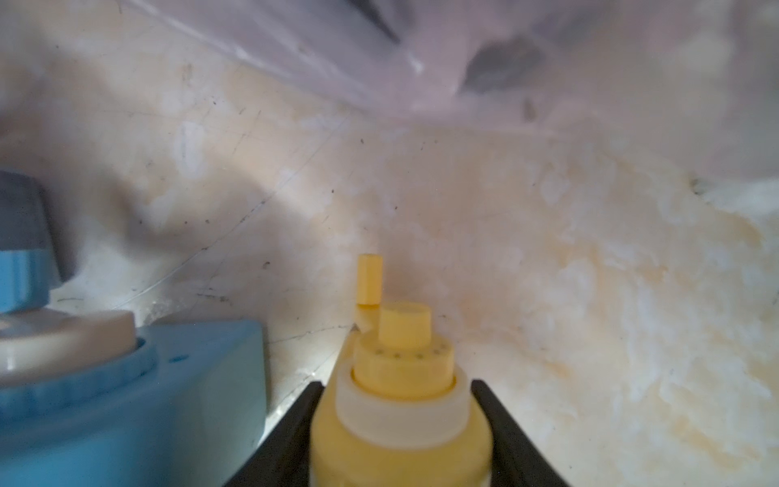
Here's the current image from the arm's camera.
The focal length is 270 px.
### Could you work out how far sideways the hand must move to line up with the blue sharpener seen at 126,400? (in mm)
Left: 63 millimeters.

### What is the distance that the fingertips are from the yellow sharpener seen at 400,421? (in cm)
3.3 centimeters.

